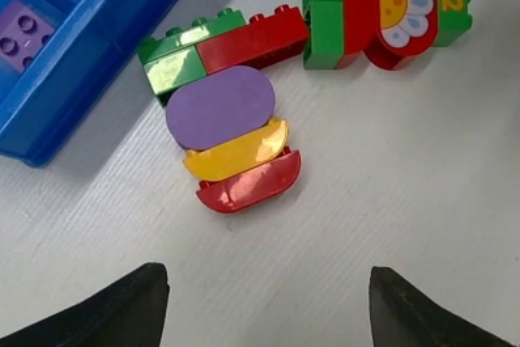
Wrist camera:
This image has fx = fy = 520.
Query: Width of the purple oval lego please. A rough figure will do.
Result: 4 cm.
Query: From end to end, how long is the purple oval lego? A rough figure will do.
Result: 6 cm.
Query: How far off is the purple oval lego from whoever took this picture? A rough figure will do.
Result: 29 cm.
